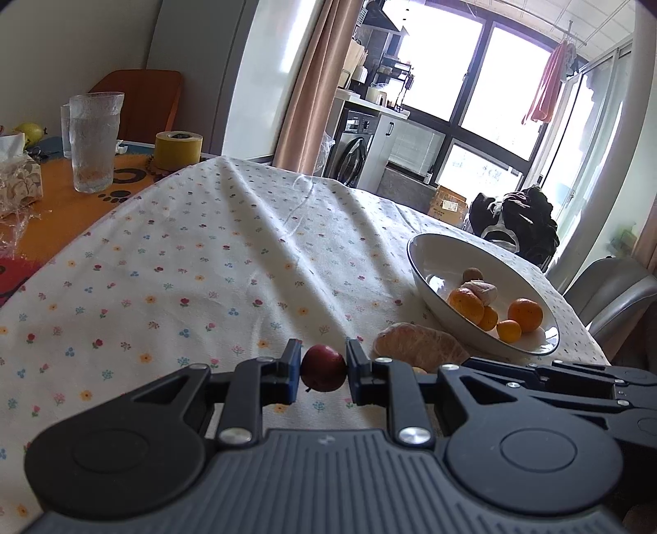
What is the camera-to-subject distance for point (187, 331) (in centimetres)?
18.9

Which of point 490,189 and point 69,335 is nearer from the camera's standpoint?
point 69,335

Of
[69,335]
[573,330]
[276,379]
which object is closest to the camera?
[276,379]

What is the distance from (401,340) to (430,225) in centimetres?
35.3

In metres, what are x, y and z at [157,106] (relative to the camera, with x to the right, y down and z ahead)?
(-0.557, -0.555, 0.787)

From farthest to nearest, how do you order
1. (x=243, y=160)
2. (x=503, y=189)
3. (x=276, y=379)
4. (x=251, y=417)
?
(x=503, y=189), (x=243, y=160), (x=276, y=379), (x=251, y=417)

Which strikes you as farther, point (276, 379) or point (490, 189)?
point (490, 189)

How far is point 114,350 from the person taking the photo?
0.16 m

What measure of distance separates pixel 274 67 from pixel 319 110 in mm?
320

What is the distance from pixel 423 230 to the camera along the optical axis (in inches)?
19.34

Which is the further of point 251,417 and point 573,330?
point 573,330

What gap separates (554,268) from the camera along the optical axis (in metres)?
1.13

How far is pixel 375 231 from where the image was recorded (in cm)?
39.6

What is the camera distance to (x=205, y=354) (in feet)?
0.59

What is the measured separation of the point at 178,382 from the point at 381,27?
2.65 metres

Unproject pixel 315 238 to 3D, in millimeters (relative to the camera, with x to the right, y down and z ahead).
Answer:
(-11, -41, 349)

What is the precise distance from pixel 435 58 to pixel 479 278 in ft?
9.44

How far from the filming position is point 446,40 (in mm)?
2058

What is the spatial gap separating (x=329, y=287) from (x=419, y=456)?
230mm

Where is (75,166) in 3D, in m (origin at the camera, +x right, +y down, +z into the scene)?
(-0.314, -0.135, 0.270)

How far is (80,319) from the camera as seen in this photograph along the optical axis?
0.16 metres

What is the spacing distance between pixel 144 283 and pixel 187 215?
12.3 cm

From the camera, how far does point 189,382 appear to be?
3.20 inches
